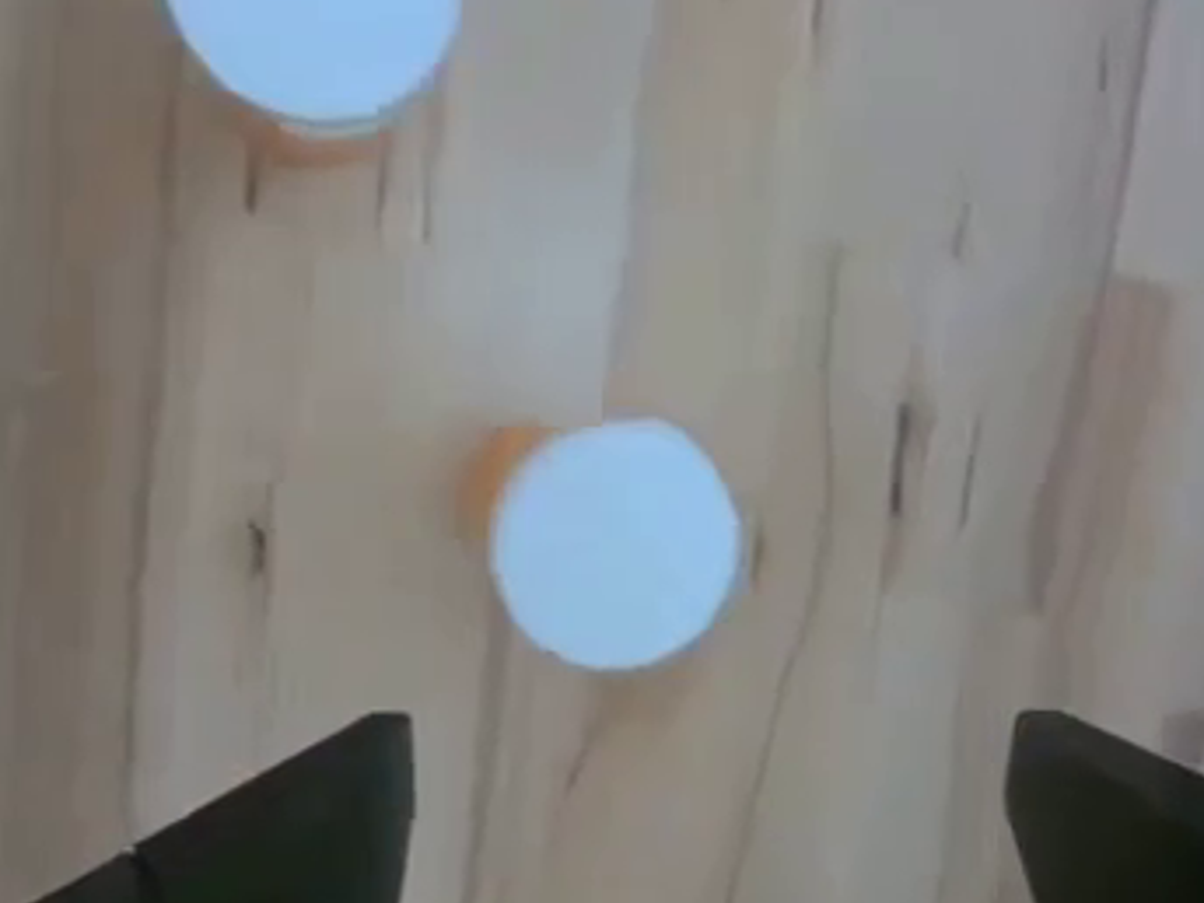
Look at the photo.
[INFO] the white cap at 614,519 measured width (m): 0.04
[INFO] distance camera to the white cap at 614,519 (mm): 200
